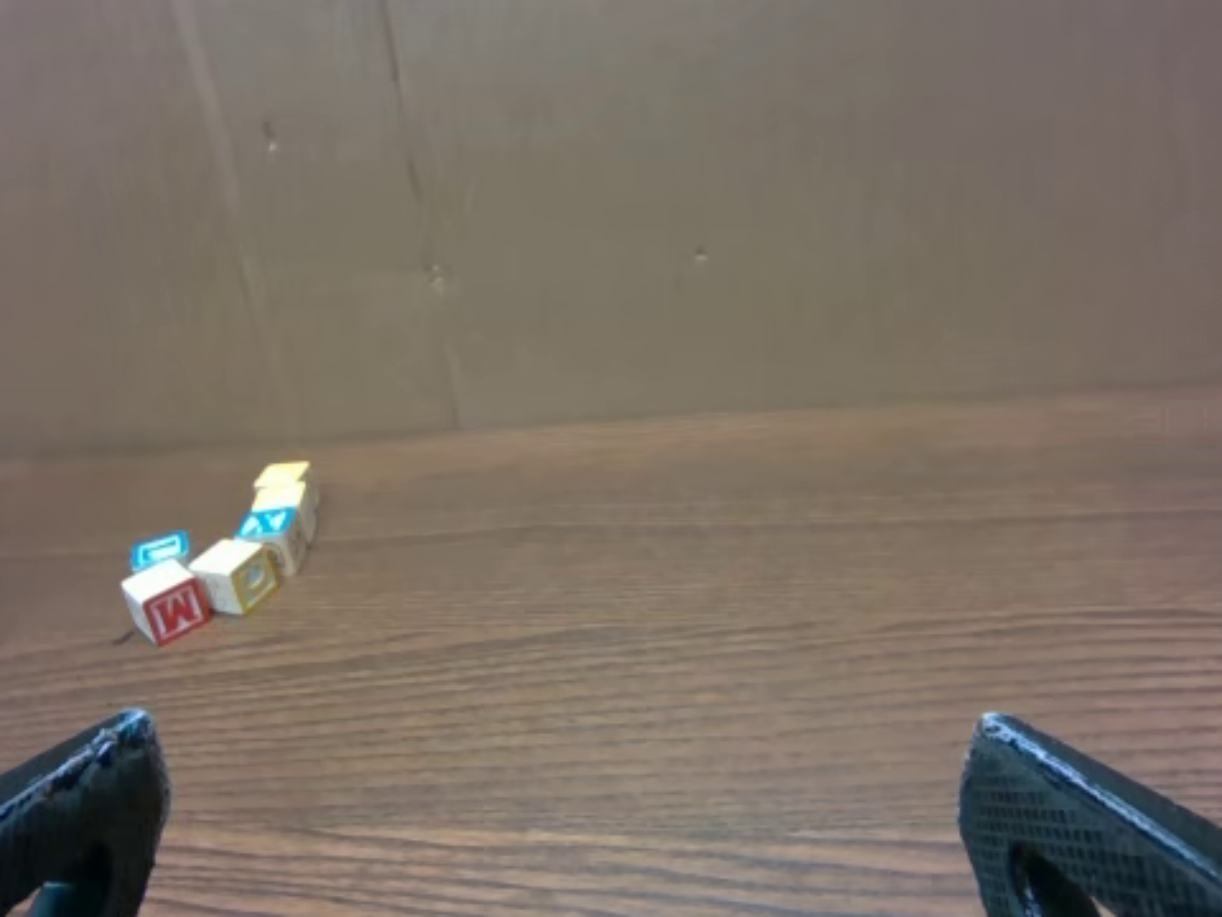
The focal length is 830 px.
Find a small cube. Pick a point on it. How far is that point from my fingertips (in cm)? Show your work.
Where the fingertips would meet: at (556, 759), depth ≈ 9.5 cm
Small cube: at (166, 597), depth ≈ 43.7 cm
Forward = object depth - fingertip depth = 43.7 - 9.5 = 34.2 cm
Right of the fingertips ≈ -20.8 cm
Down from the fingertips ≈ 4.1 cm
Total distance = √(forward² + right² + down²) = √(34.2² + (-20.8)² + 4.1²) = 40.2 cm
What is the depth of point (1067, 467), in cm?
48.9
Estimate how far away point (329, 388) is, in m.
0.65
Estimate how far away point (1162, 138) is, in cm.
50.8
